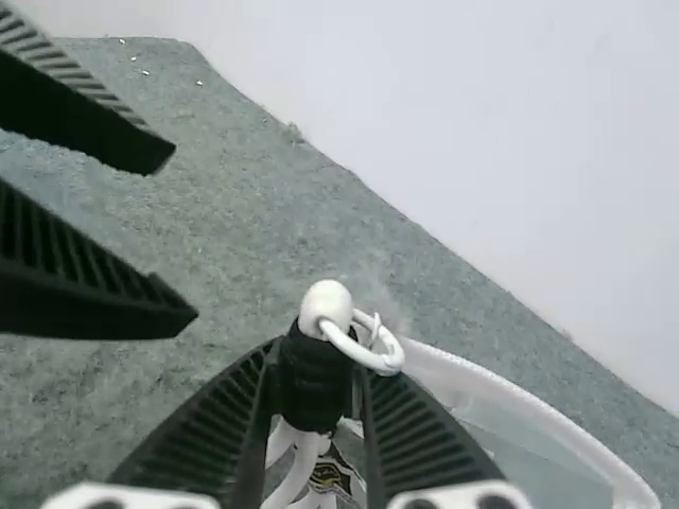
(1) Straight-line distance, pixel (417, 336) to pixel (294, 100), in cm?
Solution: 35.6cm
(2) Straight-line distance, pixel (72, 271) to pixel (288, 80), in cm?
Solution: 55.9cm
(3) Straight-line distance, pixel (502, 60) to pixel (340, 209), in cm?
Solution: 22.1cm
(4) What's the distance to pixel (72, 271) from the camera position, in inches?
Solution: 4.0in
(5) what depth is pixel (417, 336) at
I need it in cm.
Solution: 43.3cm
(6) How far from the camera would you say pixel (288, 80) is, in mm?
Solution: 613mm
